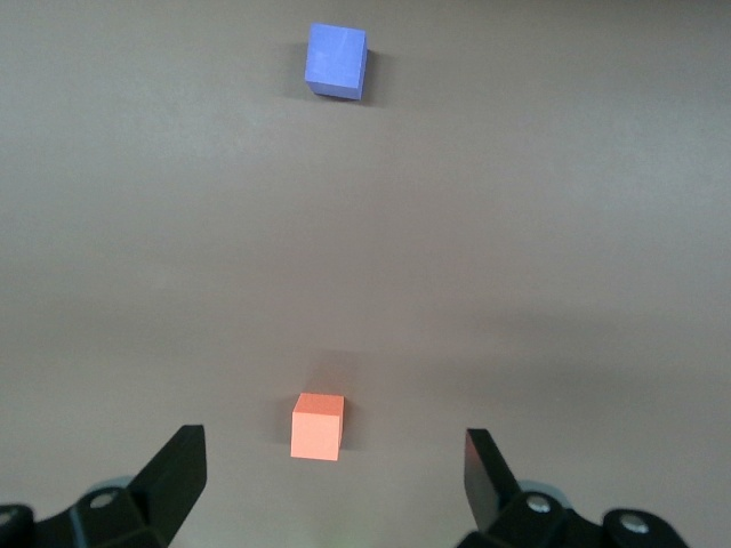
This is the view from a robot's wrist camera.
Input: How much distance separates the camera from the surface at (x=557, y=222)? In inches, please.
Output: In this image, the depth of the surface at (x=557, y=222) is roughly 22.2 in.
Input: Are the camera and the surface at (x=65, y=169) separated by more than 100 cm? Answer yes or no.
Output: no
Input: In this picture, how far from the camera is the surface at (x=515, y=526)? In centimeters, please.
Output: Relative to the camera, the surface at (x=515, y=526) sits at a depth of 9.7 cm.
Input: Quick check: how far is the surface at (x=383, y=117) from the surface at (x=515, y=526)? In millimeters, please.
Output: The segment joining the surface at (x=383, y=117) and the surface at (x=515, y=526) has a length of 516 mm.
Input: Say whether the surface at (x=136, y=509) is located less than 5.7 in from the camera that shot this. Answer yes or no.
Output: yes
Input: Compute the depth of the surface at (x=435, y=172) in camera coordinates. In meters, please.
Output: The surface at (x=435, y=172) has a depth from the camera of 0.557 m.
